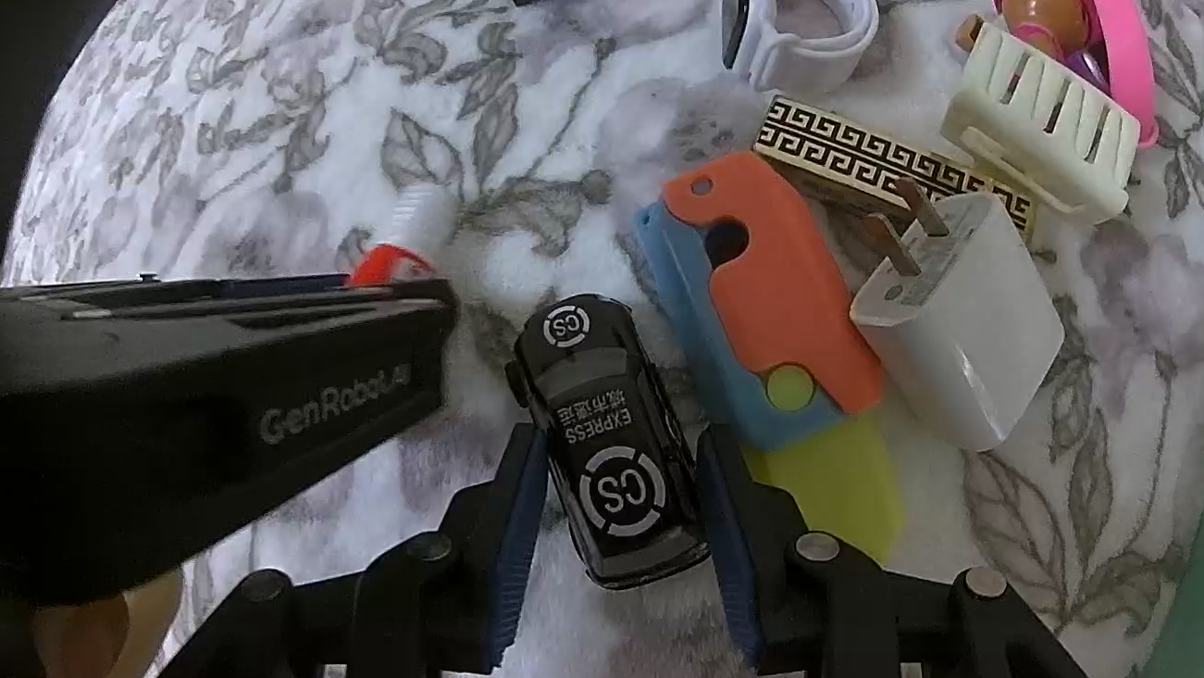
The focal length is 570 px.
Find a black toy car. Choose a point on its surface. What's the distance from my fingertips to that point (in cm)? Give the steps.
Where the fingertips would meet: at (621, 447), depth ≈ 12.9 cm
Black toy car: at (612, 445), depth ≈ 10.8 cm
Forward = object depth − fingertip depth = 10.8 − 12.9 = -2.1 cm
Right of the fingertips ≈ -0.2 cm
Down from the fingertips ≈ -0.7 cm
Straight-line distance = √(forward² + right² + down²) = √((-2.1)² + (-0.2)² + (-0.7)²) = 2.2 cm
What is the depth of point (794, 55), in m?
0.14
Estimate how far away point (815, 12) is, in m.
0.17
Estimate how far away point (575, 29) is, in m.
0.19
